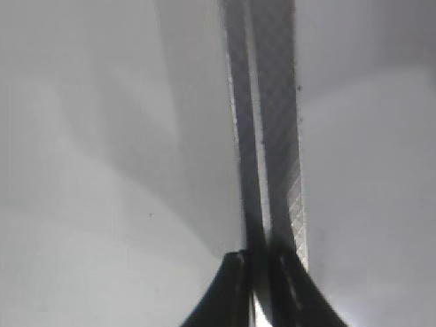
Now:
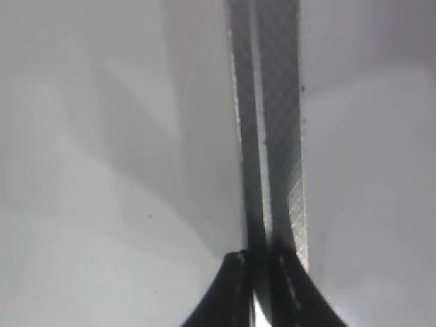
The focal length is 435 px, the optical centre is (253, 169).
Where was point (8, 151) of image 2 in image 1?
[10, 151]
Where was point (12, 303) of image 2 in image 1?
[15, 300]
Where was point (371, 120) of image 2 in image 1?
[369, 122]
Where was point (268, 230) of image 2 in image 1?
[267, 230]
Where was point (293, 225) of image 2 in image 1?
[293, 224]
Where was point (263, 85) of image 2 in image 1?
[261, 87]
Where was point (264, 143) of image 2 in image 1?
[261, 142]
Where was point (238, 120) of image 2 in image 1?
[235, 120]
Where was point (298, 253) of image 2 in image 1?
[297, 253]
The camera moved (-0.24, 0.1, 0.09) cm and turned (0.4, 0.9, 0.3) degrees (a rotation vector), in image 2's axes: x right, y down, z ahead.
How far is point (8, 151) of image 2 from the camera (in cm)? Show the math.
Match in image 1: (10, 151)
Lens distortion: small
Without the rotation = (10, 151) rotated by (-0.4, -0.9, -0.3) degrees = (1, 155)
Parallax in x = 1 − 8 = -7 px, too small to triangulate
Estimated depth ≈ 11.3 cm
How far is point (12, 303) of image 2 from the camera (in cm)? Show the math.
Match in image 1: (15, 300)
Lens distortion: small
Without the rotation = (15, 300) rotated by (-0.4, -0.9, -0.3) degrees = (6, 306)
Parallax in x = 6 − 12 = -6 px, too small to triangulate
Estimated depth ≈ 12.7 cm
